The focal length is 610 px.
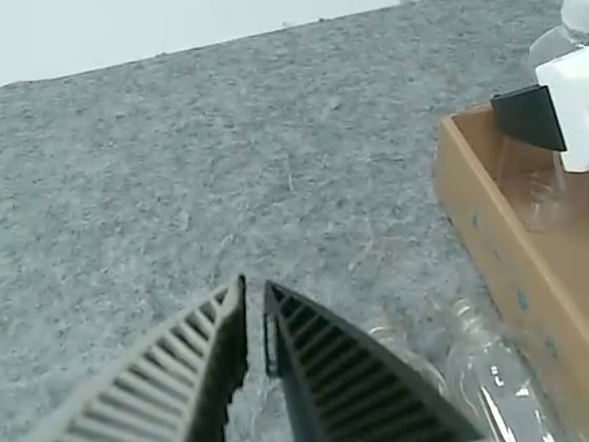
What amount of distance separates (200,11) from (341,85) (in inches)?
5.77

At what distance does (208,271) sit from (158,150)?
12.1 cm

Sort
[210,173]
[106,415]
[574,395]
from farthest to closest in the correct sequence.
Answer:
1. [210,173]
2. [574,395]
3. [106,415]

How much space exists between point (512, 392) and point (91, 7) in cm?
41.8

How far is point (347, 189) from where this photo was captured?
37.5 centimetres

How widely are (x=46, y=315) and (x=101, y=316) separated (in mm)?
32

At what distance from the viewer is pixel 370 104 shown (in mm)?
428

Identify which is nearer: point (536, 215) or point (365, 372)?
point (365, 372)

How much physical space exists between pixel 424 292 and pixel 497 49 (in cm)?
22.9

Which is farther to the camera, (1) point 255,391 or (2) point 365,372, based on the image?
(1) point 255,391

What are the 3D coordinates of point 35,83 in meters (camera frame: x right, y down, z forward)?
(-0.208, -0.111, 0.494)

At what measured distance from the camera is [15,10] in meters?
0.474

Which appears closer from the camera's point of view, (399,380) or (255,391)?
(399,380)

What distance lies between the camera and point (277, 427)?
0.271 metres

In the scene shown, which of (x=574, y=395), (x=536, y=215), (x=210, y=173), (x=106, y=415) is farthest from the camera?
(x=210, y=173)

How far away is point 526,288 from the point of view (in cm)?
26.2

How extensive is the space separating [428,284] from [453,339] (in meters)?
0.037

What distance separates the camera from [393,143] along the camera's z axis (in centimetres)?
39.9

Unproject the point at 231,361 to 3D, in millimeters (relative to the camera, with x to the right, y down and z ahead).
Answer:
(-11, 26, 113)

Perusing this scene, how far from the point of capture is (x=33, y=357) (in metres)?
0.319

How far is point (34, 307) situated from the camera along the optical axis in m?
0.342

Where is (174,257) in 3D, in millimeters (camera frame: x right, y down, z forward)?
(-68, 21, 352)

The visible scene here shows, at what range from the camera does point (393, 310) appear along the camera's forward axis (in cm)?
31.4
